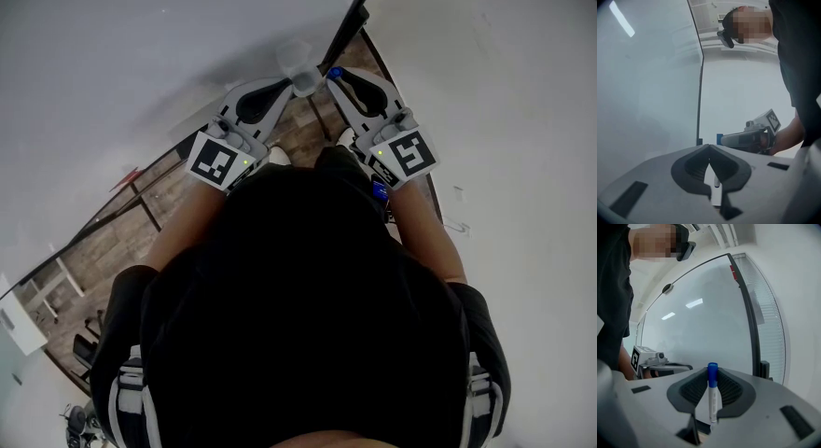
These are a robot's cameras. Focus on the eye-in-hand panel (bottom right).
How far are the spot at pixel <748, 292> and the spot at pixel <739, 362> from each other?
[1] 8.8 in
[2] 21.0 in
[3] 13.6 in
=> [1]
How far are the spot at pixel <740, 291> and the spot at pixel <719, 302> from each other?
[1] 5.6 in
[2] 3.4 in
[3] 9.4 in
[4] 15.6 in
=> [2]
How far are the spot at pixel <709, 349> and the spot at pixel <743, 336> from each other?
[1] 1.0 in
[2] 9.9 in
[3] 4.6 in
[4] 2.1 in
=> [3]
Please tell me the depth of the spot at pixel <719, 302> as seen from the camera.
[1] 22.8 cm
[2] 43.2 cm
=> [1]
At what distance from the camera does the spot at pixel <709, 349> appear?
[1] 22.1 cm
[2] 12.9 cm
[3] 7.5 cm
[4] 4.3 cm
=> [1]
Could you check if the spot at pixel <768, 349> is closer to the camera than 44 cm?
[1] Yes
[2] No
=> [1]
